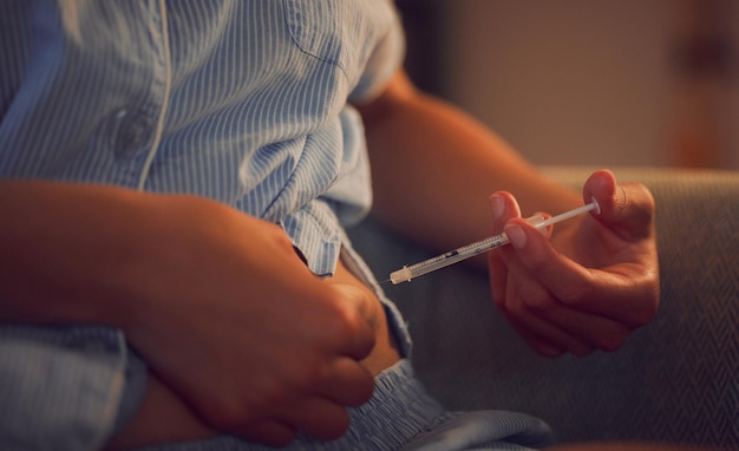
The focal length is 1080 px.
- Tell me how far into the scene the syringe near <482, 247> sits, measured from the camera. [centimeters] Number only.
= 57.7
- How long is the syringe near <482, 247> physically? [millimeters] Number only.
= 120
